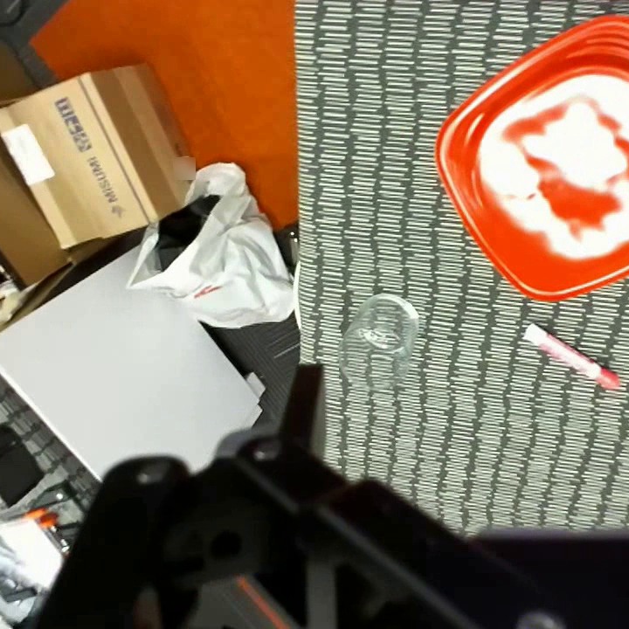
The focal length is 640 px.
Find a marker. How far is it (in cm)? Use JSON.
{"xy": [571, 355], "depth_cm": 73.6}
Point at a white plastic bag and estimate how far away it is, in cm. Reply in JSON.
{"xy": [231, 253], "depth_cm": 125.1}
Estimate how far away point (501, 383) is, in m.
0.78
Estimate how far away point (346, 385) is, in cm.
82.6
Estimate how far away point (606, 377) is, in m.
0.75
